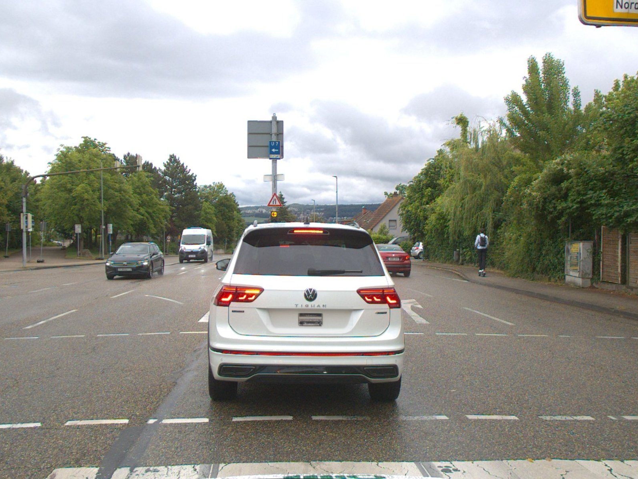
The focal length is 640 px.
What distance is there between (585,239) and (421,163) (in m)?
29.6

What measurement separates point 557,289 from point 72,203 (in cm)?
4862

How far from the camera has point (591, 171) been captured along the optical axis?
779 inches

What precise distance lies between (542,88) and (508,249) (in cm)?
648

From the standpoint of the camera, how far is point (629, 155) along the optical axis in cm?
1801

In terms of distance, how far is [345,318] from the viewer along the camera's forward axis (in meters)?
5.43

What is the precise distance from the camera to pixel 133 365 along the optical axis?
7747 mm

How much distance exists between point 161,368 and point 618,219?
49.3ft

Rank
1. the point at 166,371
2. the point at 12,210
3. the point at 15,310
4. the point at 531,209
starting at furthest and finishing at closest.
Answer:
the point at 12,210 → the point at 531,209 → the point at 15,310 → the point at 166,371

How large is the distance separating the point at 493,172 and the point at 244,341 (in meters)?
27.8

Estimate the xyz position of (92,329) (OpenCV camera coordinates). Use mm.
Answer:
(-3961, 1505, 11157)

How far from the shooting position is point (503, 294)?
764 inches

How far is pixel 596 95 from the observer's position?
74.5ft

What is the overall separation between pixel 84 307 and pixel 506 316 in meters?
9.46

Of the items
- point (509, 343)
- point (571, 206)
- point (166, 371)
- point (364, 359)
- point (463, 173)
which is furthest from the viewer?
point (463, 173)

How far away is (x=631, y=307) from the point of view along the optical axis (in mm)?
15295

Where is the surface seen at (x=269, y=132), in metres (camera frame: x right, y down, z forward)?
(-2.74, -5.65, 35.54)

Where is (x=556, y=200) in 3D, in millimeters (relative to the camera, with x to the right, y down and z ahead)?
(7521, -1187, 20612)

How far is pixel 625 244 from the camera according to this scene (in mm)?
19503

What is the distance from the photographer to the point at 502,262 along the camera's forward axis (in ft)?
106

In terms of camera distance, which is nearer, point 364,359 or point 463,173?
point 364,359

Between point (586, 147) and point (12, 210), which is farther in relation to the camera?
point (12, 210)

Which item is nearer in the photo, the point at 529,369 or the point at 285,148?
the point at 529,369
